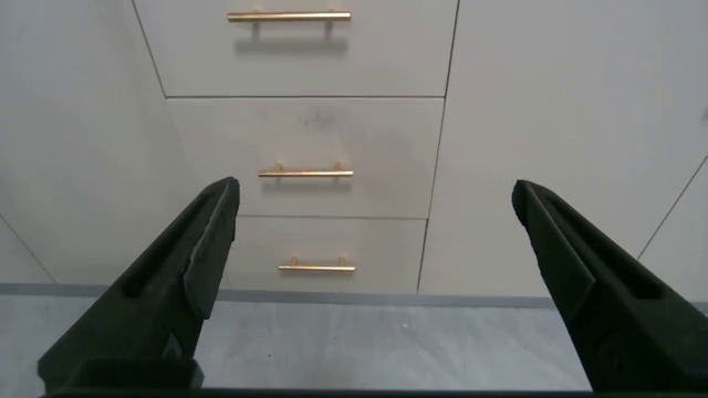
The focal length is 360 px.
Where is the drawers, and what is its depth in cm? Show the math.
Pixel: (304, 155)
Endpoints: (187, 158), (434, 158)
Size in the image = 434 - 187 = 247 px
Actual size ≈ 40.3 cm
Distance from the camera = focal length · actual size / size in the image = 360 · 40.3 / 247 = 58.7 cm
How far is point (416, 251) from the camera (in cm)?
72.4
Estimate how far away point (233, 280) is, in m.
0.81
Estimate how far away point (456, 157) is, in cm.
58.3
